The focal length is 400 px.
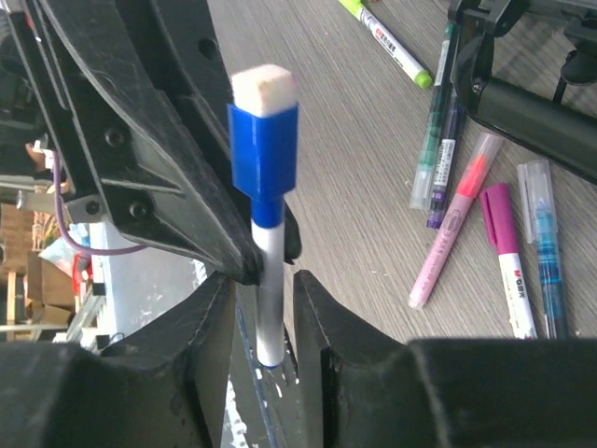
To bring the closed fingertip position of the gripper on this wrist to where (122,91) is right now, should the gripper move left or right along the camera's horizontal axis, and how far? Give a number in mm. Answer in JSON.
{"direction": "left", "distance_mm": 40}

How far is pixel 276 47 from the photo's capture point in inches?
17.14

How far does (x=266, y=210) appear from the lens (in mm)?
104

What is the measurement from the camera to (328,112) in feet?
1.198

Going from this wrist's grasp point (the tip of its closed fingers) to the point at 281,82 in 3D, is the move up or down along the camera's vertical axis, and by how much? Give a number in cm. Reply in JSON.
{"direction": "up", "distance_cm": 5.0}

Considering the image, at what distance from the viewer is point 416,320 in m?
0.281

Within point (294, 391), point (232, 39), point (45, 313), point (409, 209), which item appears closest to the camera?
point (409, 209)

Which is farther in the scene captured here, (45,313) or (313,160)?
(45,313)

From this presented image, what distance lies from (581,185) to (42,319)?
3830 millimetres

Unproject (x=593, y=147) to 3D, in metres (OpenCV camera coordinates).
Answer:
(0.136, -0.035, 0.195)

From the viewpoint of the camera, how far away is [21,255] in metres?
3.454

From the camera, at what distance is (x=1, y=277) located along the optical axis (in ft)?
10.813

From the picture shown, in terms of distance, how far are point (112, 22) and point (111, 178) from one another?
0.052 m

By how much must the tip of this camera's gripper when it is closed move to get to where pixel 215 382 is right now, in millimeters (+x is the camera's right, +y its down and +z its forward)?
(-6, 18, -53)

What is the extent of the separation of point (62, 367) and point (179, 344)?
0.149 feet

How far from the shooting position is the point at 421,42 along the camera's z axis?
0.298 m

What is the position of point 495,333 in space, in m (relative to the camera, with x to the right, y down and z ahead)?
(0.115, 0.064, 0.242)

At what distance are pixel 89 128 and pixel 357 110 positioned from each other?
9.58 inches

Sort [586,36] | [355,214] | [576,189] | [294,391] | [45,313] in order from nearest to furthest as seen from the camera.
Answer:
[586,36] < [576,189] < [355,214] < [294,391] < [45,313]

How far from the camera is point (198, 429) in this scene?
72 mm

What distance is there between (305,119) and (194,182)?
0.289 m

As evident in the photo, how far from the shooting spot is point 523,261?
233 mm

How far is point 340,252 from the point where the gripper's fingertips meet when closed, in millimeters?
197

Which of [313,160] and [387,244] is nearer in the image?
[387,244]

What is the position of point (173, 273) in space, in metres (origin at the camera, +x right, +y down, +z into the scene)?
(-0.180, 0.071, 0.571)

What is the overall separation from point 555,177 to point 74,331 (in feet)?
3.266
